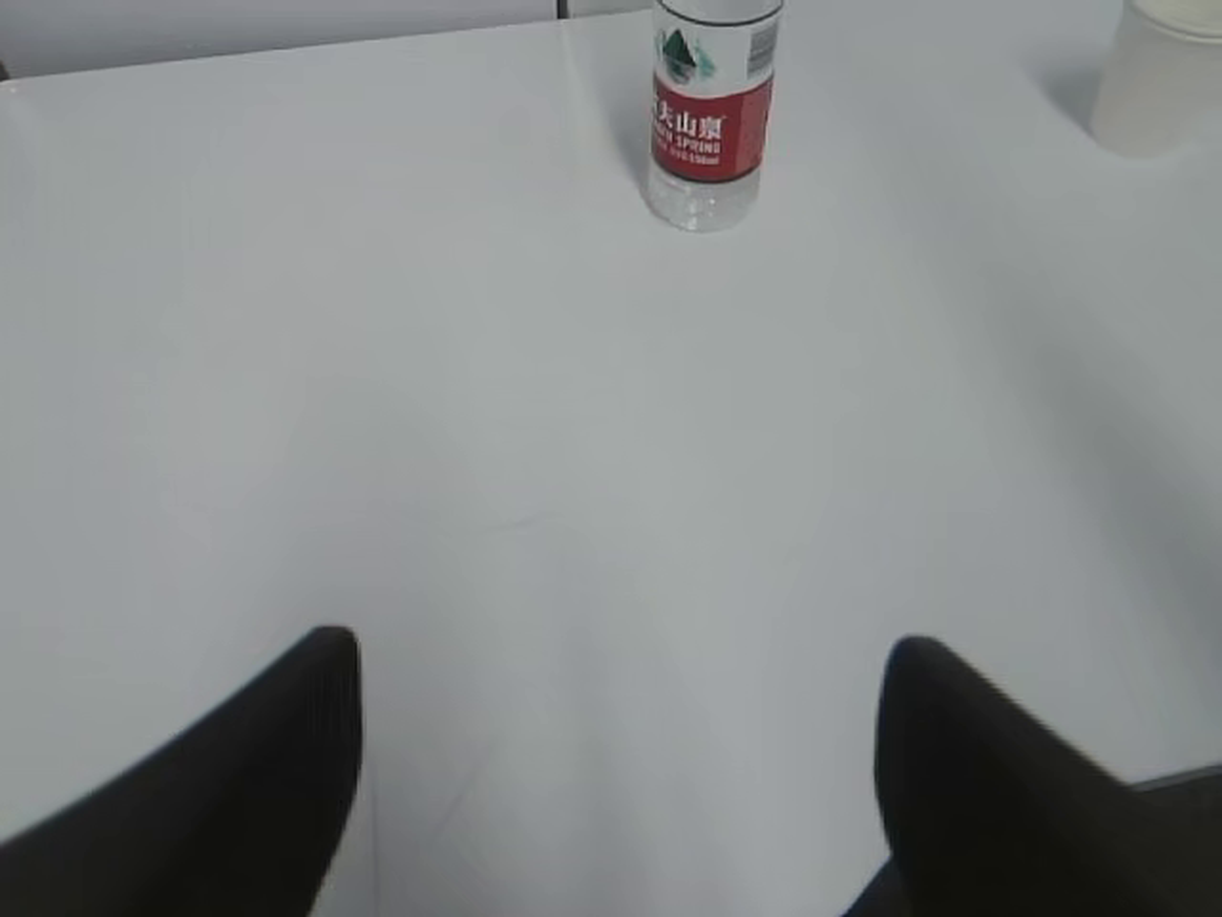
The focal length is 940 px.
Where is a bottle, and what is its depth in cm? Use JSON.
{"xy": [715, 46], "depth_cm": 44.1}
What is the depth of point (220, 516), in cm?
40.6
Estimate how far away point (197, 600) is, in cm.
38.1
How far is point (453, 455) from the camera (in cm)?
42.4
